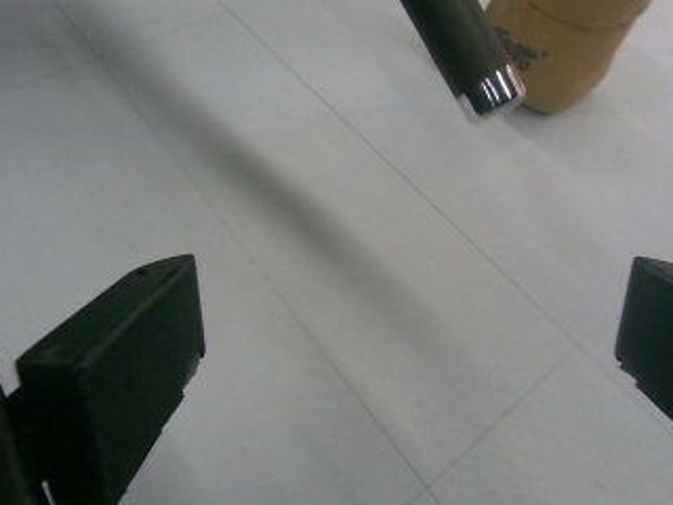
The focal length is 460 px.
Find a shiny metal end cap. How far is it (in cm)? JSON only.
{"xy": [497, 95], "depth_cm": 12.9}
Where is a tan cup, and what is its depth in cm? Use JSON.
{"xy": [562, 36], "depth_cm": 23.7}
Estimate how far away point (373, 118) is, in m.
0.270
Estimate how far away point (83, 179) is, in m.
0.234
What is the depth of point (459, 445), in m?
0.180
